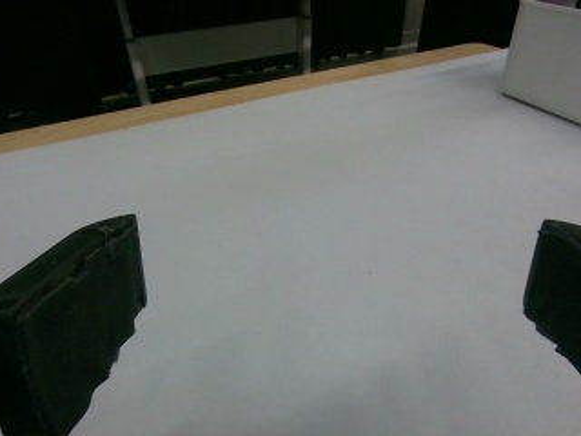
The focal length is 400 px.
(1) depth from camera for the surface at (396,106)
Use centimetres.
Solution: Approximately 41.3 centimetres.
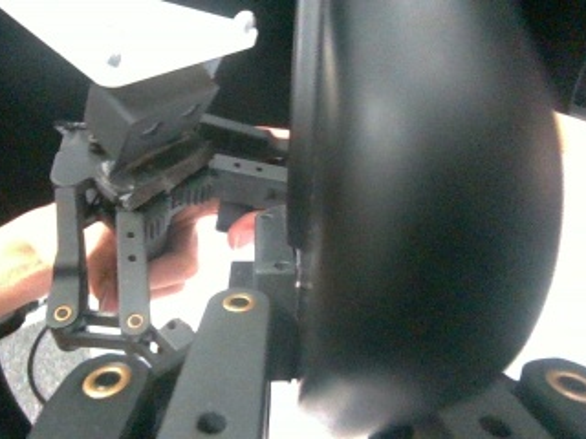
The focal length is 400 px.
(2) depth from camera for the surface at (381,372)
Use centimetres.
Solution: Approximately 5.6 centimetres.
